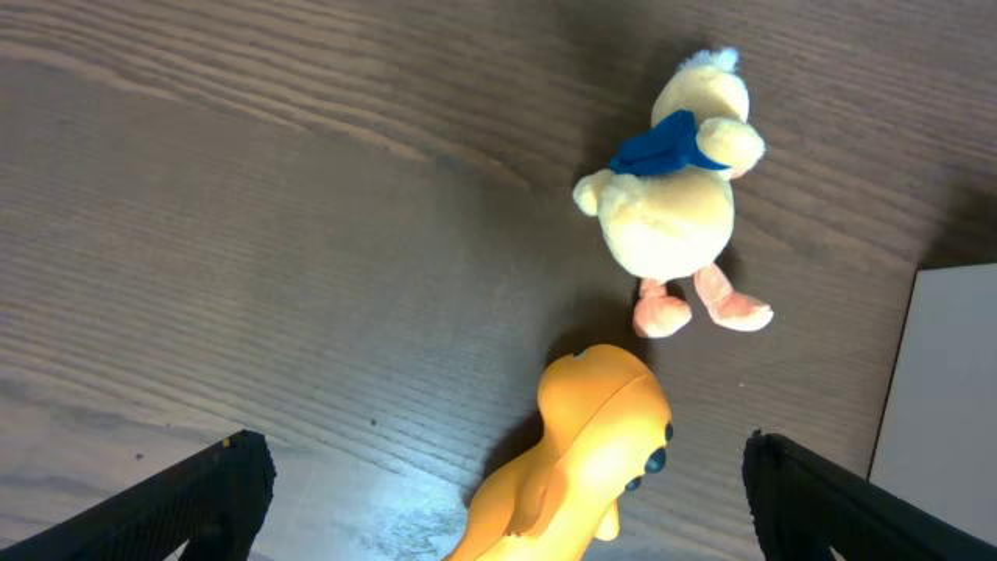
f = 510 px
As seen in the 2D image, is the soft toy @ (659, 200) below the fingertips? No.
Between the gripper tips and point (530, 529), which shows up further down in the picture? Point (530, 529) is further down in the picture.
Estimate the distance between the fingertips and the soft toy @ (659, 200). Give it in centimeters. The distance from the fingertips to the soft toy @ (659, 200) is 17.7 centimetres.
